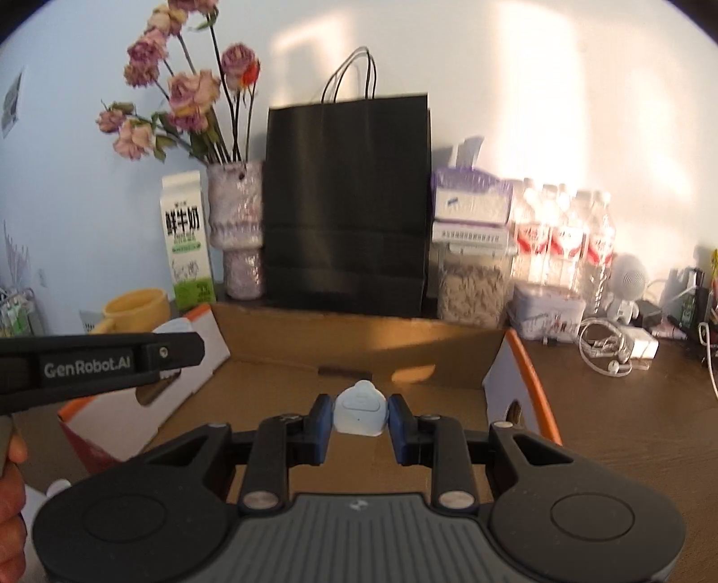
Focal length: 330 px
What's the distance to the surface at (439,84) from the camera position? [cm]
Around 43.9 cm.
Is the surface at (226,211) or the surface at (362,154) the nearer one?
The surface at (362,154).
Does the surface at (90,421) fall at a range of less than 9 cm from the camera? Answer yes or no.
No.
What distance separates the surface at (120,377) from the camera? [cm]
Around 9.1 cm.
